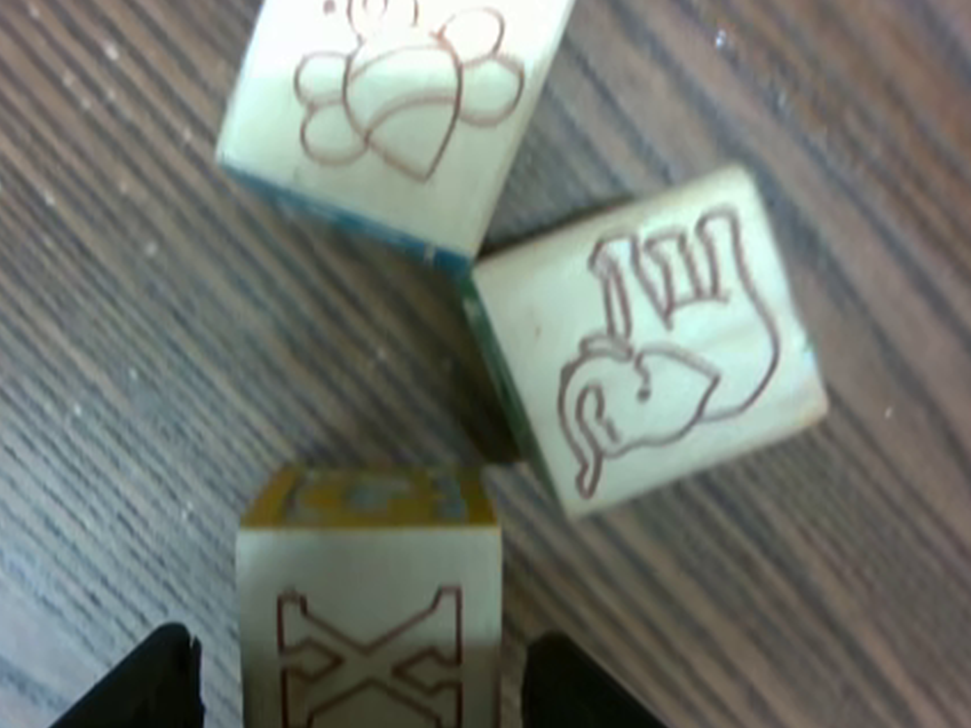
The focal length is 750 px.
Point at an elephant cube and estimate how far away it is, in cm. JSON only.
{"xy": [649, 351], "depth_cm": 7.8}
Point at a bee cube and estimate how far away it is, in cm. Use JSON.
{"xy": [369, 566], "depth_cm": 8.3}
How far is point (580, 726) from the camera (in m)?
0.074
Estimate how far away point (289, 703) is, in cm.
8.5
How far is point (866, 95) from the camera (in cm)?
10.2
